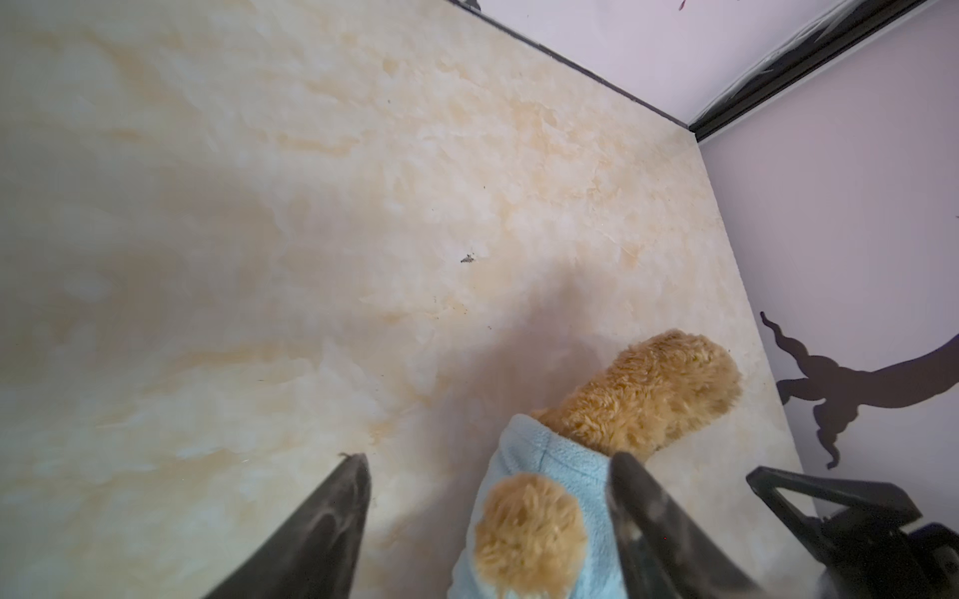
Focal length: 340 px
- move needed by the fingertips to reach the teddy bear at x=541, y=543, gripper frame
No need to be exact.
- 2 cm right, 7 cm down and 2 cm forward
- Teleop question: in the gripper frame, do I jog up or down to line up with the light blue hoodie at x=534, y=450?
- Down
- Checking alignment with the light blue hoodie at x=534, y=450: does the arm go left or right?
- Right
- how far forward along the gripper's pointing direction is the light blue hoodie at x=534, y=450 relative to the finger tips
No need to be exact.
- 7 cm
